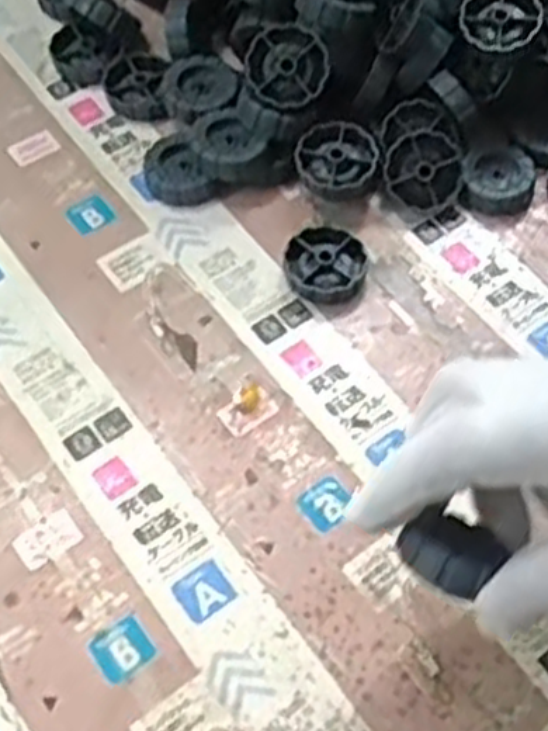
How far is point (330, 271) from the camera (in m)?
0.456
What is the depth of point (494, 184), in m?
0.480
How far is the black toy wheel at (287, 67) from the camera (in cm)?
47.7
